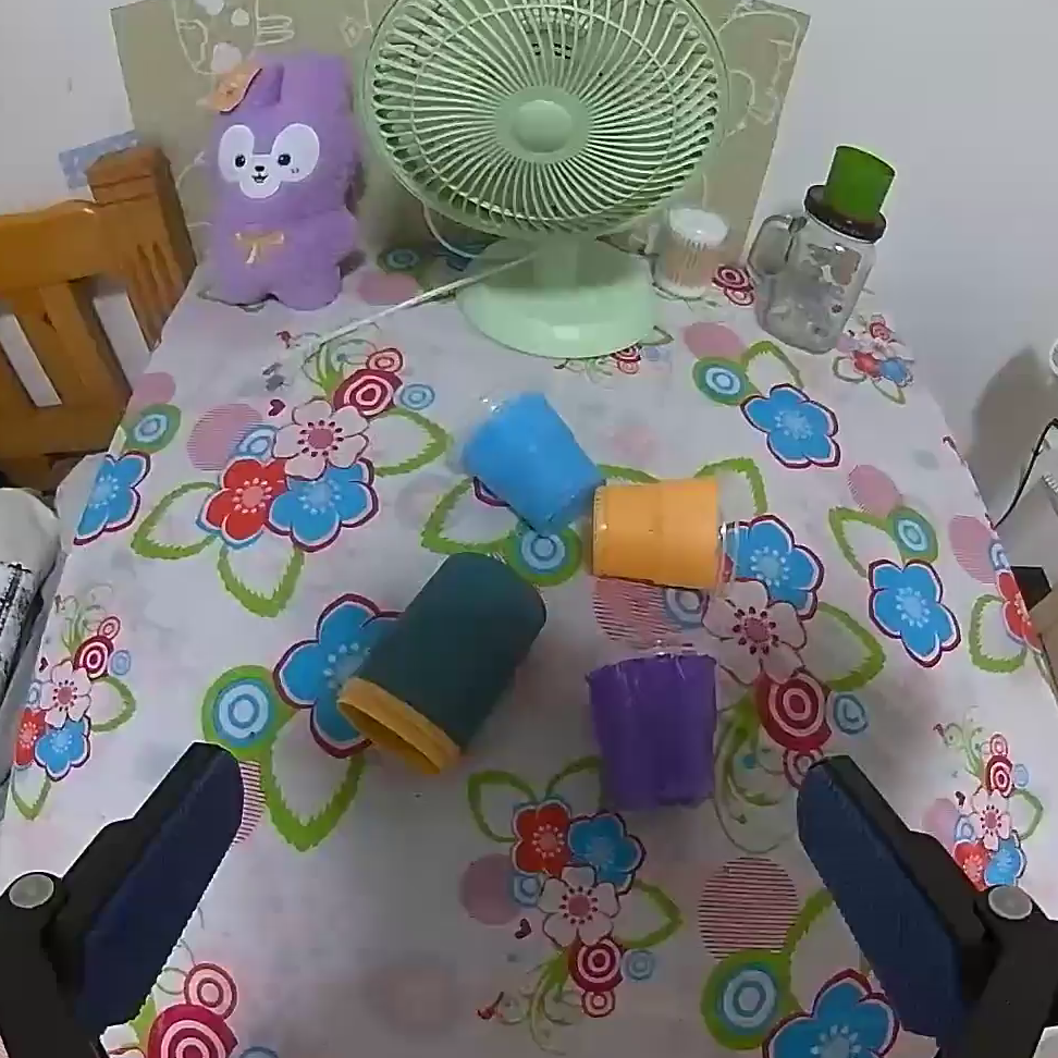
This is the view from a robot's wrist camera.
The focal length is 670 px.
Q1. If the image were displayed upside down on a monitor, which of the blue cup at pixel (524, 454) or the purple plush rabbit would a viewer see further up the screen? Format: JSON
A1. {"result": "the blue cup"}

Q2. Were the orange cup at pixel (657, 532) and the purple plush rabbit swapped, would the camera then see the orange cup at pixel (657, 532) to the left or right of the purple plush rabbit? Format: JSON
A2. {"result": "left"}

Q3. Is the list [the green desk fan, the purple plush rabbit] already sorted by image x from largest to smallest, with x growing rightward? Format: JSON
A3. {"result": "yes"}

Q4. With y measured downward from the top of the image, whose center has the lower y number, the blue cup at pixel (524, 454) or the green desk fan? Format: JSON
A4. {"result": "the green desk fan"}

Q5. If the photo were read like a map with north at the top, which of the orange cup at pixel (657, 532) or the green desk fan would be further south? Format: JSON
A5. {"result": "the orange cup"}

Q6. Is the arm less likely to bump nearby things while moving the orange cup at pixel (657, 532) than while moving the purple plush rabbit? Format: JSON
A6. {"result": "yes"}

